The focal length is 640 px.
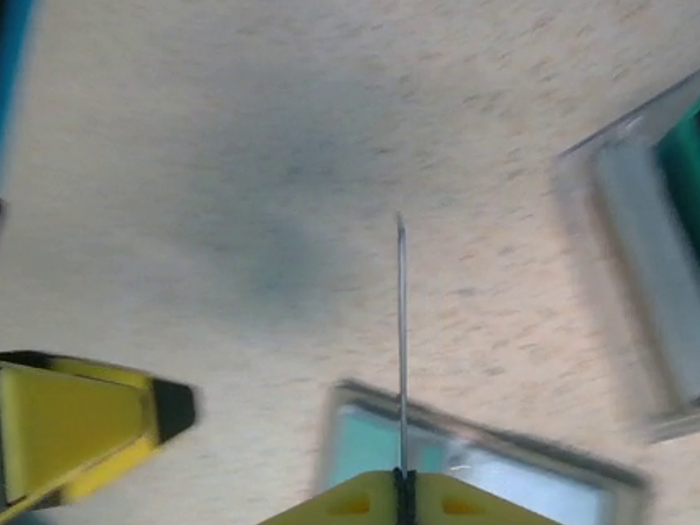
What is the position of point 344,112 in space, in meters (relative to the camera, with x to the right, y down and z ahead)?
(-0.003, -0.083, 0.358)

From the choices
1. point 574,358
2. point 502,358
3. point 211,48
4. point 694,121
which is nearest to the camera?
point 694,121

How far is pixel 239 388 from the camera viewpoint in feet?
1.26

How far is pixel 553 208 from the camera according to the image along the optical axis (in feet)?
0.90

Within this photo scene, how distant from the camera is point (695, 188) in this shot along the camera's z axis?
0.639 ft

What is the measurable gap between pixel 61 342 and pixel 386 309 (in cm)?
31.7

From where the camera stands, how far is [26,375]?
0.586ft

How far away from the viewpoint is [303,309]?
1.180ft

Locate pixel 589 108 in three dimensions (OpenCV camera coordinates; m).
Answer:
(0.103, -0.066, 0.268)

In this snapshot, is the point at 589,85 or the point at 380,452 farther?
the point at 380,452

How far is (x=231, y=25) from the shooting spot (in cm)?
43.1

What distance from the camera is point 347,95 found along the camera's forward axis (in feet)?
1.17

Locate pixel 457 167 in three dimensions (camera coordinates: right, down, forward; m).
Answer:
(0.052, -0.046, 0.307)

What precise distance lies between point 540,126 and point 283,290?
0.17 meters

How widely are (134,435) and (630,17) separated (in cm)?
24.8

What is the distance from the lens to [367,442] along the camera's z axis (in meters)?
0.31

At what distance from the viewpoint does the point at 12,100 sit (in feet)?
2.07

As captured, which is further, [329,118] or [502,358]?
[329,118]

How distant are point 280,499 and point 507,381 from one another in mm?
154

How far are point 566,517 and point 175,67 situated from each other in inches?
15.22

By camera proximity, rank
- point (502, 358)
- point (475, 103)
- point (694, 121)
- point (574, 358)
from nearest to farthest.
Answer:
point (694, 121)
point (574, 358)
point (502, 358)
point (475, 103)

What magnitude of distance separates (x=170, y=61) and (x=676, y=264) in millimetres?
391

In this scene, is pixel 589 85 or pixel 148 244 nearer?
pixel 589 85
